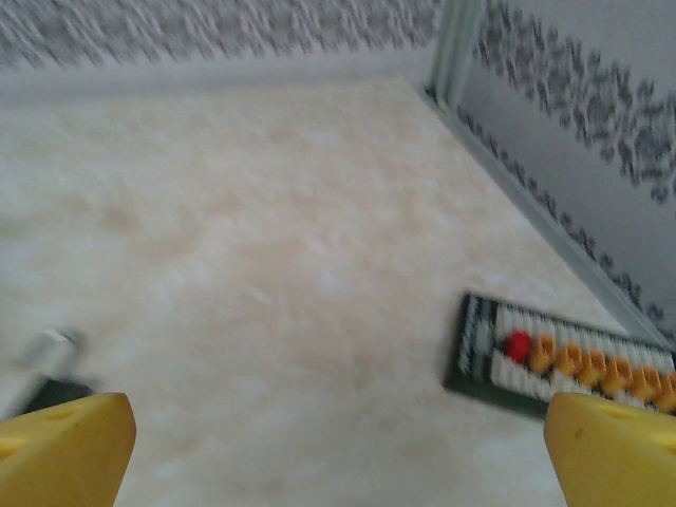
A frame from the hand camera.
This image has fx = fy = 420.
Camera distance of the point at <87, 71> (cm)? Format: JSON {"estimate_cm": 45.9}
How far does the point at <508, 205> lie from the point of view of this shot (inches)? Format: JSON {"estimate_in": 14.8}
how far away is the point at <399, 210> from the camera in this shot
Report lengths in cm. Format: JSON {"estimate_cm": 36.2}
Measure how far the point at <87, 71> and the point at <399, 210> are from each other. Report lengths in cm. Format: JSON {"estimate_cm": 38.6}
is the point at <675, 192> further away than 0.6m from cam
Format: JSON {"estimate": false}
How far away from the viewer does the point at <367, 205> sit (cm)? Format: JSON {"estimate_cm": 36.4}
